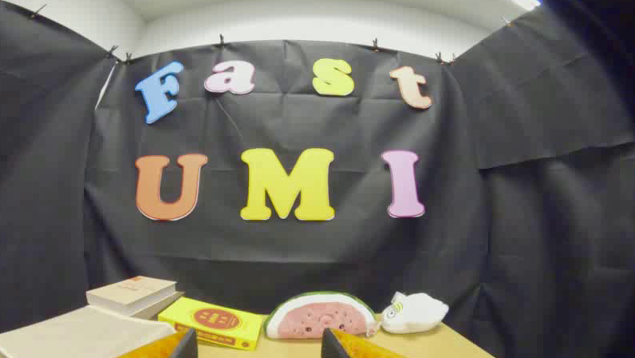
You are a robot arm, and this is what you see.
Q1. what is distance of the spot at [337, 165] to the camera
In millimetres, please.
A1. 1040

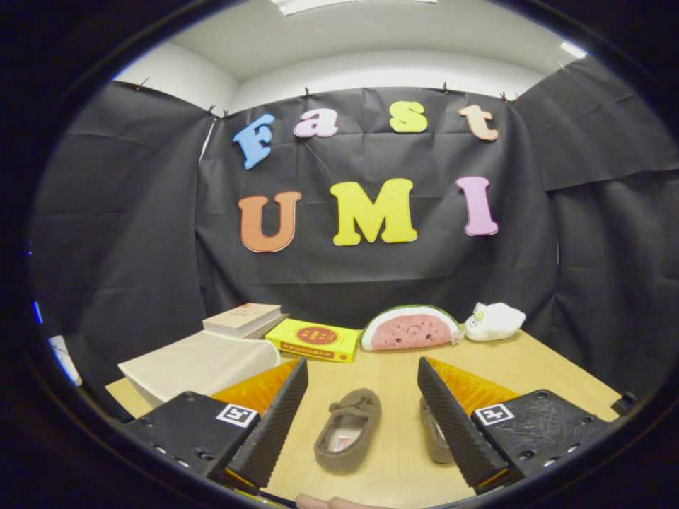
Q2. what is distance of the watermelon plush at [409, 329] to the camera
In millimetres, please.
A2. 585

